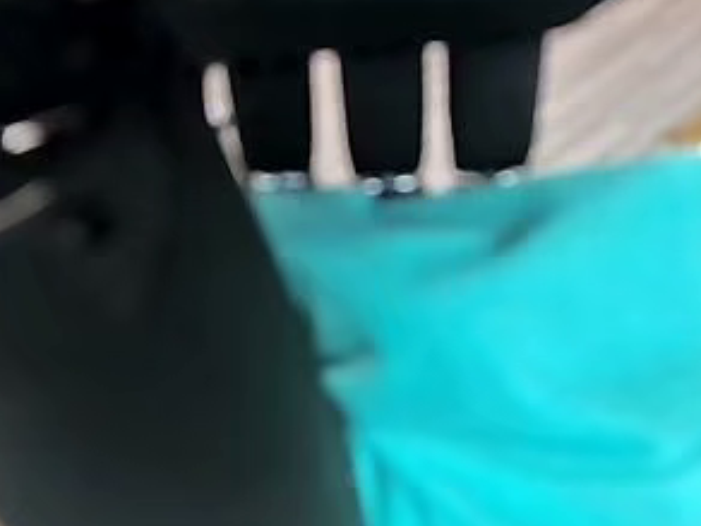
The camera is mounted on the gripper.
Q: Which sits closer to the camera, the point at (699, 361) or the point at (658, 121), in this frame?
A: point at (699, 361)
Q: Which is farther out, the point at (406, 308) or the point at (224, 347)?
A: point at (406, 308)
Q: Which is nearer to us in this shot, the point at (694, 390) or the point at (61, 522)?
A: point at (61, 522)
